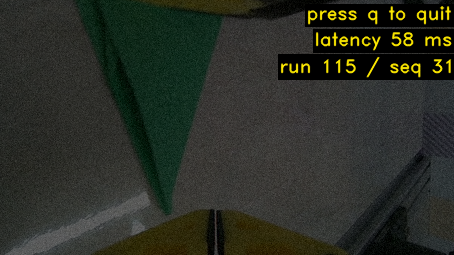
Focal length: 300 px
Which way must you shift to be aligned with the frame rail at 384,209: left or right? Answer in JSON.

{"value": "right"}

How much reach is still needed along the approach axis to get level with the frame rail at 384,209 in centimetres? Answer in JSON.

{"value_cm": 23.2}

